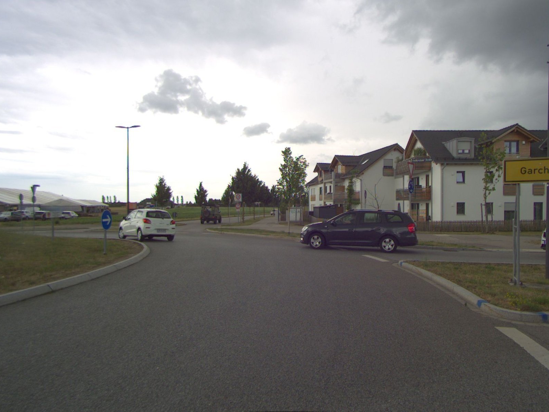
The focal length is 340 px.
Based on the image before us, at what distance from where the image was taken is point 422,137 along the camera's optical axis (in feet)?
114

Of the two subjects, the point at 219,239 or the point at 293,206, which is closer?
the point at 219,239

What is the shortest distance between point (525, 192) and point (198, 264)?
114 feet

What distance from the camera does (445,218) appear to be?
91.1 feet

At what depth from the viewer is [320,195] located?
58.2 meters

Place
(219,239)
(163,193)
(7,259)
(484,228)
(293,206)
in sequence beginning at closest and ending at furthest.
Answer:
1. (7,259)
2. (219,239)
3. (484,228)
4. (293,206)
5. (163,193)

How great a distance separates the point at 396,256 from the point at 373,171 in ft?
117

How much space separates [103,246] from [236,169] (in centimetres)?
2815

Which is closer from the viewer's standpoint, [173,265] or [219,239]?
[173,265]

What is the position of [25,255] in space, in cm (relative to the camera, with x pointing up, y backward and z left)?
(-117, -859, 611)

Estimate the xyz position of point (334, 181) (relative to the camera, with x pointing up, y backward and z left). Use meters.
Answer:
(3.59, -52.10, -9.28)

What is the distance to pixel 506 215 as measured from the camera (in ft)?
104

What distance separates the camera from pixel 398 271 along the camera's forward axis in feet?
26.2

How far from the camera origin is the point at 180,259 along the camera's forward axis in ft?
31.3

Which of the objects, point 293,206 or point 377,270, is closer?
point 377,270

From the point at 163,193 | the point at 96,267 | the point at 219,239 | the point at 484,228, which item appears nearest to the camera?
the point at 96,267

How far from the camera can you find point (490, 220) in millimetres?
27669

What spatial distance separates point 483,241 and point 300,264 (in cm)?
1204

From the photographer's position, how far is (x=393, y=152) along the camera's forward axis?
4480cm

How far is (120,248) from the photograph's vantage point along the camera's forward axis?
37.8 ft

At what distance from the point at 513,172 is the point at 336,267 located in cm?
421

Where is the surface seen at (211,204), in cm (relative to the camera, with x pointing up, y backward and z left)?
(20, -3869, 716)

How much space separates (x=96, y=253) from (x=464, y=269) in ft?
32.6
